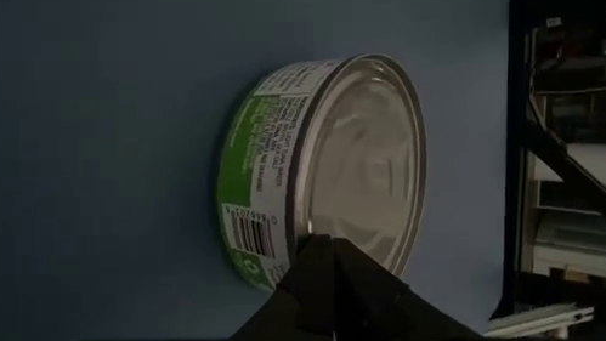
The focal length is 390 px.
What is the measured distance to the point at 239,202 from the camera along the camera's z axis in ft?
0.401

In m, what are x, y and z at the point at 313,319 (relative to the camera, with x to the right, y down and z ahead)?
(0.002, 0.023, 0.061)

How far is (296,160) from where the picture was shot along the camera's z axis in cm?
11.2

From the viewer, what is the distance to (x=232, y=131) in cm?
12.9

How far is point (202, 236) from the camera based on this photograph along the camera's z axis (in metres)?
0.128

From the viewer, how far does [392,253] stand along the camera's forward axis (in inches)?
6.07

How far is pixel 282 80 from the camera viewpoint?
0.131 meters

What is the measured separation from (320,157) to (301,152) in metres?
0.011

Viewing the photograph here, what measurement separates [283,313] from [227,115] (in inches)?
3.29

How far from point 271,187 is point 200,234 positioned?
0.106ft

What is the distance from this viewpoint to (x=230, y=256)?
0.137 m

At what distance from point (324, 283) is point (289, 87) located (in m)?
0.071

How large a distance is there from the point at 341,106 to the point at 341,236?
0.044 meters

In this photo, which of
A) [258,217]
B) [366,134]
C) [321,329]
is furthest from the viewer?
[366,134]

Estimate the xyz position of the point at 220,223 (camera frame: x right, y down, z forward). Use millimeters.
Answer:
(-28, 18, 131)

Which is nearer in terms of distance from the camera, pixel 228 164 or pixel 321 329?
pixel 321 329

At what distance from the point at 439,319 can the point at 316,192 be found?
2.58 inches

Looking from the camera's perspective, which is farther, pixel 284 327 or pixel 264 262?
pixel 264 262

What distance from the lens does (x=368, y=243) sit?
0.144m

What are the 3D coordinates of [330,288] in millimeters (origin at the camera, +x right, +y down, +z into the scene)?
(5, 22, 73)

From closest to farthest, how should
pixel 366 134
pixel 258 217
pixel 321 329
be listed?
pixel 321 329 < pixel 258 217 < pixel 366 134

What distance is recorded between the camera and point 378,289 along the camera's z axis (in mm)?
72

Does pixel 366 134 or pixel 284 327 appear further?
pixel 366 134
